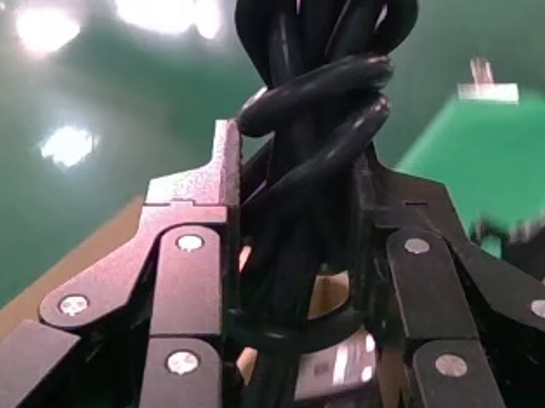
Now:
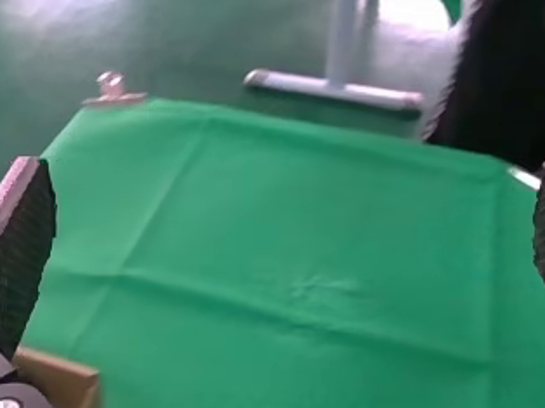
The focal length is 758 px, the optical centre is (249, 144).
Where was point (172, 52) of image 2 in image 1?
[466, 43]
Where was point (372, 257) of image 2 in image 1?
out of view
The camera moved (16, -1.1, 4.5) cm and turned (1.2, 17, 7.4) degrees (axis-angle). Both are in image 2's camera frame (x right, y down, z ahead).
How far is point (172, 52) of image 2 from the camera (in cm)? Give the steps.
In image 1: (466, 43)
Lens distortion: small
Corrected for the turn = (466, 43) rotated by (-1.2, -17, -7.4) degrees = (223, 51)
Shift in x = 223 − 172 = 51 px
Pixels from centre = 223 − 249 = -26 px
Depth = (focal length × move right − pixels from centre × move ahead) ÷ shift = (758 × 16 − (-26) × 4.5) ÷ 51 = (12128 − (-117)) ÷ 51 = 12245 ÷ 51 = 240.1 cm
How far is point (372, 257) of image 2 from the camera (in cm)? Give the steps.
In image 1: out of view, so can't triangulate
Depth ≈ 71.9 cm
